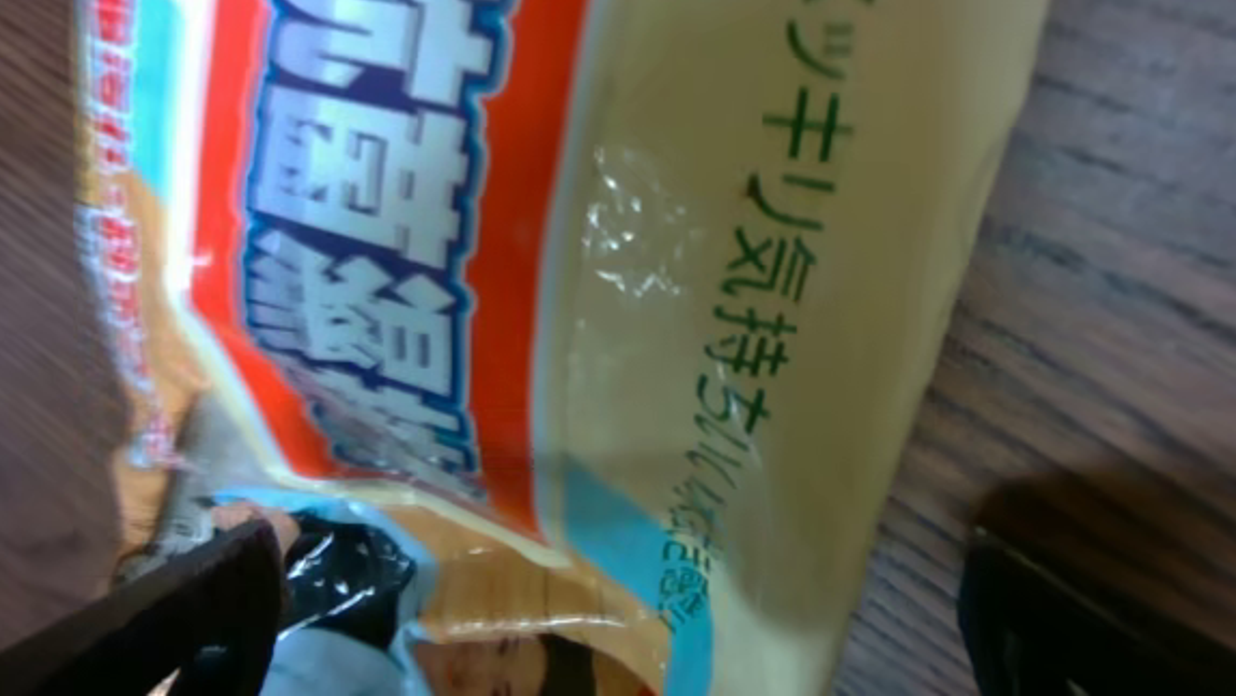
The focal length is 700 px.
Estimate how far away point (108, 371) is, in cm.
15.4
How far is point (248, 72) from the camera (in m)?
0.07
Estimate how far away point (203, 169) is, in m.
0.08
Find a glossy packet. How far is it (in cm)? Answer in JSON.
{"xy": [535, 182], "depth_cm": 6.5}
